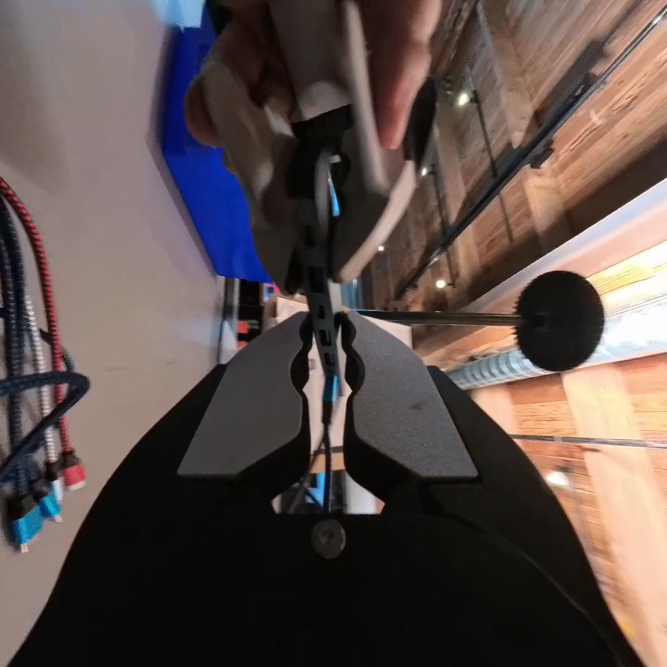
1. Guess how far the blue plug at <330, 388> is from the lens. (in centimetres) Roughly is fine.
14
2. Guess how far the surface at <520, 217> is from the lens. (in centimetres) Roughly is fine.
338
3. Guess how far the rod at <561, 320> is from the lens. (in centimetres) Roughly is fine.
115
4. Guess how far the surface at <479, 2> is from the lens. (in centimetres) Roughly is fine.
363
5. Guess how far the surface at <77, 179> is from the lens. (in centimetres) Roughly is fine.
17
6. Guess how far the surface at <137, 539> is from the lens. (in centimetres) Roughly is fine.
5
